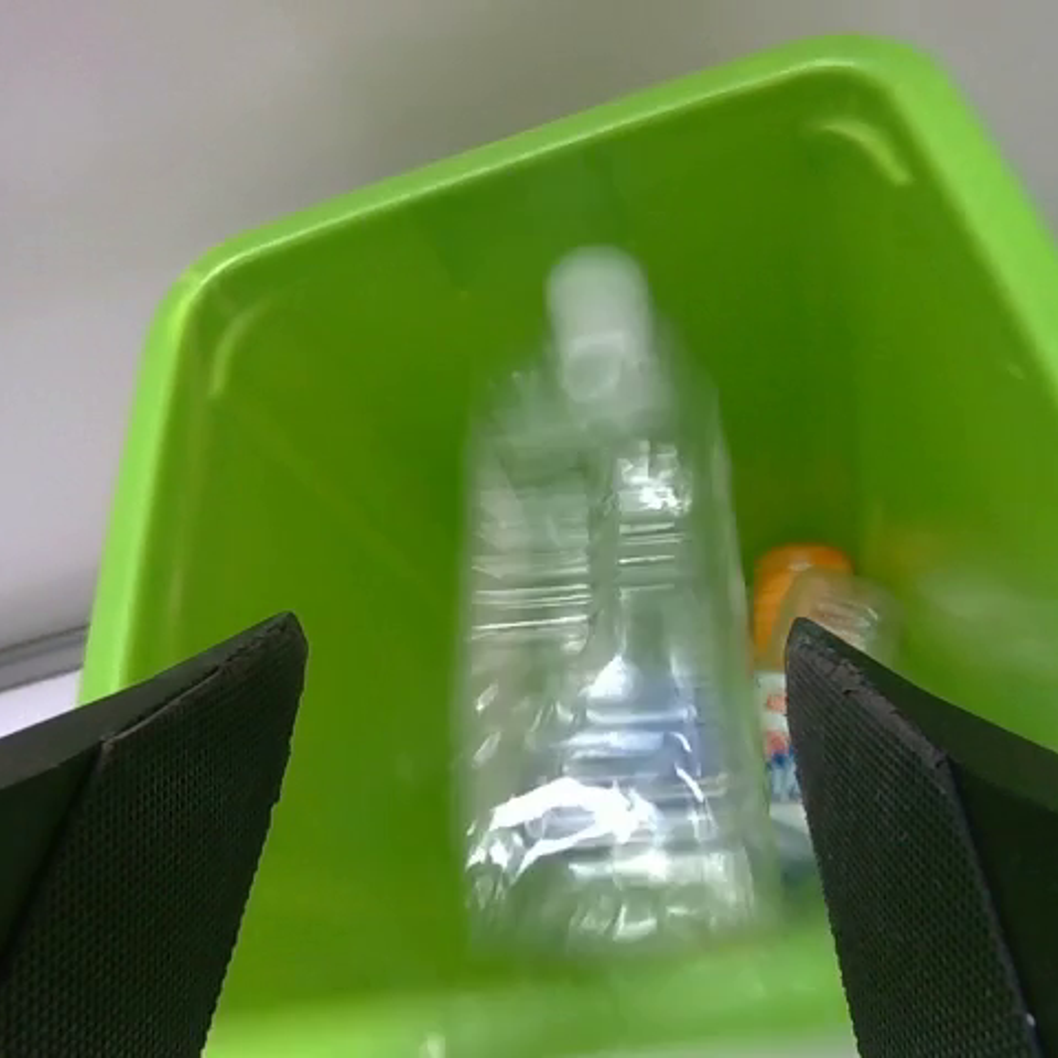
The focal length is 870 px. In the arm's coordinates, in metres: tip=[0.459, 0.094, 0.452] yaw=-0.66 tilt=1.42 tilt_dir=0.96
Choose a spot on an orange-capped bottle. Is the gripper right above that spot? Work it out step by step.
Orange-capped bottle: pixel (776, 583)
Spot straight below the gripper: (649, 764)
Gap right in the image ~ 0.024 m
Gap up in the image ~ 0.171 m
Image right, in the arm's axes = (cos(yaw), sin(yaw)) = (cos(-0.66), sin(-0.66)) = (0.790, -0.613)
Image up, in the arm's axes = (-sin(yaw), cos(yaw)) = (0.613, 0.790)
Move = gap right * image right + gap up * image up = 0.024 * (0.790, -0.613) + 0.171 * (0.613, 0.790) = (0.124, 0.120) m
Goal = tip + move = (0.459, 0.094) + (0.124, 0.120) = (0.583, 0.214) m
Length of the move = sqrt(0.124**2 + 0.120**2) = 0.173 m
Lined up (within 0.02 m)? 0.173 >= 0.02, so no
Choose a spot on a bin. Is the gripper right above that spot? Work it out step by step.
Bin: pixel (362, 640)
Spot straight below the gripper: (649, 764)
Gap right in the image ~ -0.145 m
Gap up in the image ~ 0.090 m
Image right, in the arm's axes = (cos(yaw), sin(yaw)) = (cos(-0.66), sin(-0.66)) = (0.790, -0.613)
Image up, in the arm's axes = (-sin(yaw), cos(yaw)) = (0.613, 0.790)
Move = gap right * image right + gap up * image up = -0.145 * (0.790, -0.613) + 0.090 * (0.613, 0.790) = (-0.059, 0.160) m
Goal = tip + move = (0.459, 0.094) + (-0.059, 0.160) = (0.400, 0.254) m
Length of the move = sqrt((-0.059)**2 + 0.160**2) = 0.171 m
Lined up (within 0.02 m)? 0.171 >= 0.02, so no
